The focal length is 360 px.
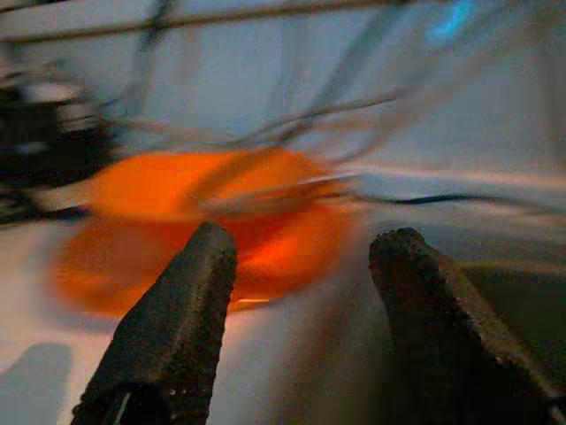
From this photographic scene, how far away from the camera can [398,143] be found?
1.154 feet

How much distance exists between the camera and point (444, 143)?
1.096 feet

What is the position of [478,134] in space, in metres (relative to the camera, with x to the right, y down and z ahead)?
(0.176, -0.067, 0.318)

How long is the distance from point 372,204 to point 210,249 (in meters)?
0.30

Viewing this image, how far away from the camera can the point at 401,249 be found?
0.291 ft

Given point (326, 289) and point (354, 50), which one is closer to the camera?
point (326, 289)

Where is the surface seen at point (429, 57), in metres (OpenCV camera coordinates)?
(0.127, -0.131, 0.307)

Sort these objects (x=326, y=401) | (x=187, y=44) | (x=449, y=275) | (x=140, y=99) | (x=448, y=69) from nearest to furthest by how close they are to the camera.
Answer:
1. (x=449, y=275)
2. (x=326, y=401)
3. (x=448, y=69)
4. (x=187, y=44)
5. (x=140, y=99)

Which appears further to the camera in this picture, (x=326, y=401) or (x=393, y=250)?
(x=326, y=401)

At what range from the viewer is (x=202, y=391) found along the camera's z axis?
0.07 m

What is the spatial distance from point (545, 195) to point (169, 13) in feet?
1.38

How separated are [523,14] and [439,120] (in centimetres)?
9.6

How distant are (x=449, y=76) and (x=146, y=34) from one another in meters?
0.34

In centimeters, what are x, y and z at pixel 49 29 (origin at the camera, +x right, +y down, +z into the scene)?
(-32.9, -25.1, 49.5)

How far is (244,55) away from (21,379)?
13.21 inches

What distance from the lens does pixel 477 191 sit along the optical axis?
329 millimetres

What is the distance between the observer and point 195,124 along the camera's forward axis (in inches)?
17.41

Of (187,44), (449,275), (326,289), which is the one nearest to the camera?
(449,275)

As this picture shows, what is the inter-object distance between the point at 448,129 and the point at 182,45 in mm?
307

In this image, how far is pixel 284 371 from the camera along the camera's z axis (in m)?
0.18

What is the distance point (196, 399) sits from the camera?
0.07 m

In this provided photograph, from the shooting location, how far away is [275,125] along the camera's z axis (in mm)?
389

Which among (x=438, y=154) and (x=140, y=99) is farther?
(x=140, y=99)
